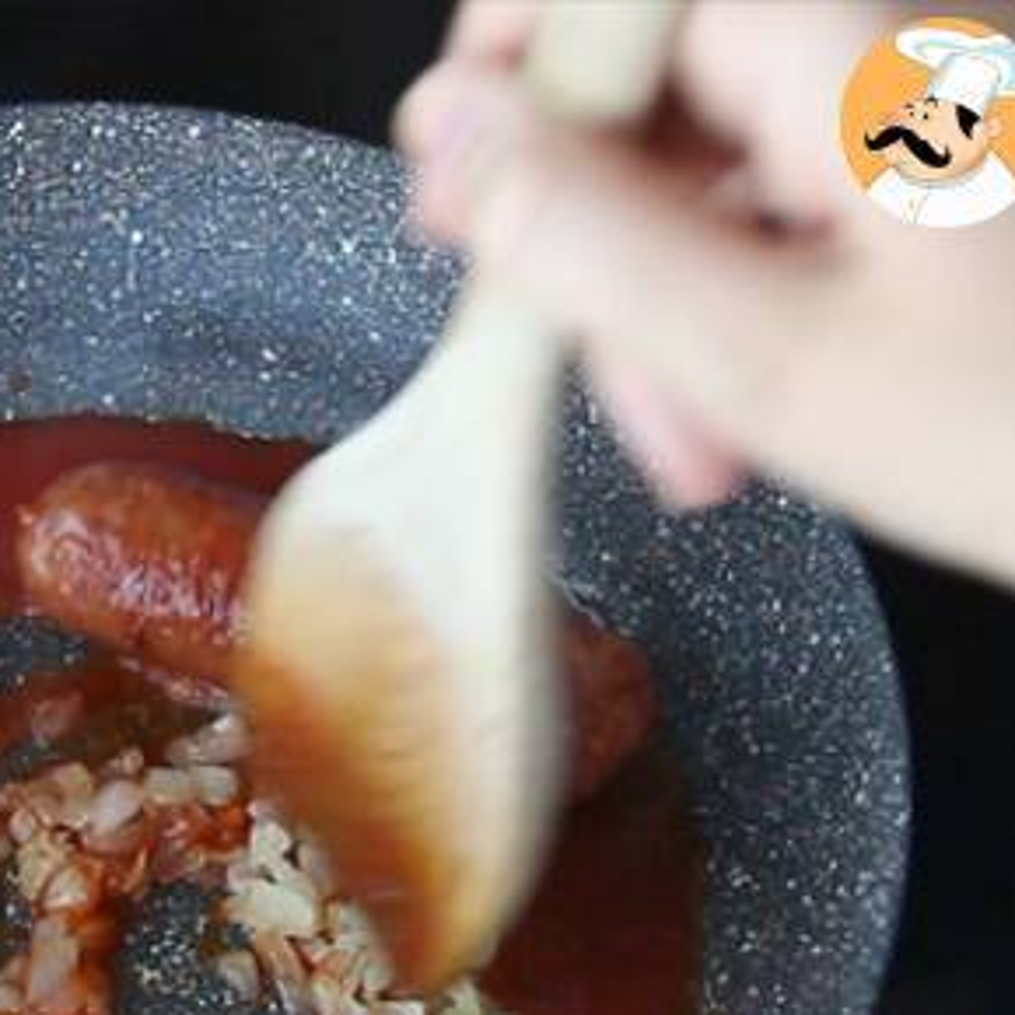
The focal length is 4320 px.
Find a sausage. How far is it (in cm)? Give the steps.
Location: (194, 596)
Opposite edges: (19, 526), (649, 715)
Size in pixels = √((649 - 19)² + (715 - 526)²) = 658 px
True size ≈ 11.2 cm
Distance = focal length · true size / size in pixels = 4320 · 11.2 / 658 = 73.5 cm
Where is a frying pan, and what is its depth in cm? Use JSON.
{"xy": [47, 330], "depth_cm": 79.3}
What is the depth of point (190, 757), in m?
0.752
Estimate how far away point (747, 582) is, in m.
0.742
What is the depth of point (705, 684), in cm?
75.1
